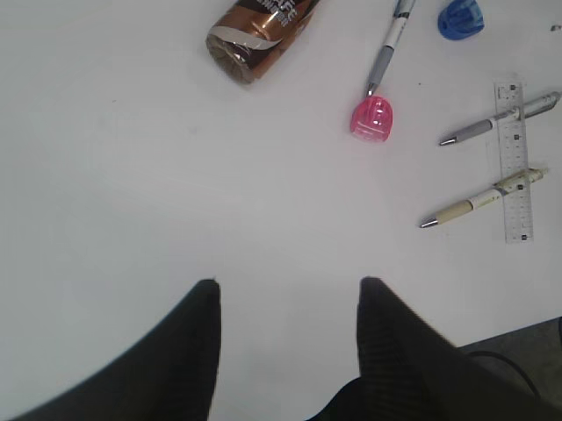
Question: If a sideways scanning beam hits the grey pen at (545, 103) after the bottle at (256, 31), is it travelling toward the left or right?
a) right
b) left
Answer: a)

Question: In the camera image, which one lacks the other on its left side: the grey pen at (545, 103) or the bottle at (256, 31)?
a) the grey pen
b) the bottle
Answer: b)

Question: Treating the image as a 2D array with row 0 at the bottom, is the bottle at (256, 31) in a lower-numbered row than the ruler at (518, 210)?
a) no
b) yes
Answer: a)

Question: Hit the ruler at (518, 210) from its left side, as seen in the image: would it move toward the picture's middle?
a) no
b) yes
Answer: a)

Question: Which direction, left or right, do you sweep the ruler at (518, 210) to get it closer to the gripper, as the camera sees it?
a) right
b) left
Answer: b)

